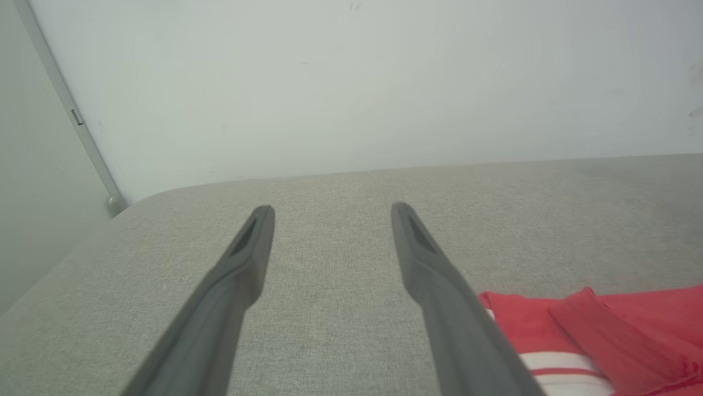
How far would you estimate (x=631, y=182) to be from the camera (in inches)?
15.26

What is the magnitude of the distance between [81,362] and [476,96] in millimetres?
718

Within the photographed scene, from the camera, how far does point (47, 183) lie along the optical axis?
0.591 metres

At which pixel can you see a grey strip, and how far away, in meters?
(69, 110), 0.639 meters

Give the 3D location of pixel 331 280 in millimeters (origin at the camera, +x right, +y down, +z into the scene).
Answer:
(-19, 77, 278)

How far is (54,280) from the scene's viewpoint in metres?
0.326

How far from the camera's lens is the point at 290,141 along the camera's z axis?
0.690 m

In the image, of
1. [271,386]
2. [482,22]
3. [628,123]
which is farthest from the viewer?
[628,123]

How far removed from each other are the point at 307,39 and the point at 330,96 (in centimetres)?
12.1

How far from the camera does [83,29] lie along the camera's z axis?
0.576 meters

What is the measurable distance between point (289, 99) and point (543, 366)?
61.5 cm

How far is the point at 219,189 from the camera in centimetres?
48.6

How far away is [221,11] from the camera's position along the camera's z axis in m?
0.559

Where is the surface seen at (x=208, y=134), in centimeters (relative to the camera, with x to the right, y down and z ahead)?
(-33.9, -15.2, 69.0)

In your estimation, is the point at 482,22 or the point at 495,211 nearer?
the point at 495,211

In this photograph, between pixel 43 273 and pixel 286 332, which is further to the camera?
pixel 43 273

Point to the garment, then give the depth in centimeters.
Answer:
(625, 339), 16.5 centimeters

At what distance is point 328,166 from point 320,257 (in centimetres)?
43.5

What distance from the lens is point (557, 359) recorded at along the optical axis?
19.2cm
